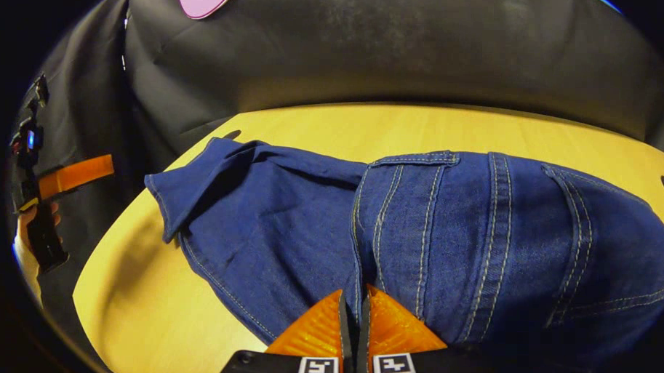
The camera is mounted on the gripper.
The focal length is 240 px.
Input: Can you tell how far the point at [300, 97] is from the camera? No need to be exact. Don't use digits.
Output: Five hundred eleven millimetres
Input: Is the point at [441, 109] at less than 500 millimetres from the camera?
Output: Yes
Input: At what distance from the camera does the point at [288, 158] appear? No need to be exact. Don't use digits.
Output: Two hundred fifty-six millimetres
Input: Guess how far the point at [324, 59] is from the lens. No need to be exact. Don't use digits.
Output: Three hundred ninety-five millimetres
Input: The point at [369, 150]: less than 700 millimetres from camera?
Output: Yes
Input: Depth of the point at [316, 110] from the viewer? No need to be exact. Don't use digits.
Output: Four hundred eighty-four millimetres
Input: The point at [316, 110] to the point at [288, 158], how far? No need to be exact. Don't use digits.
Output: Two hundred seventy-six millimetres
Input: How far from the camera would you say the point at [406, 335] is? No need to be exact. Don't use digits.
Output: Seventy-eight millimetres
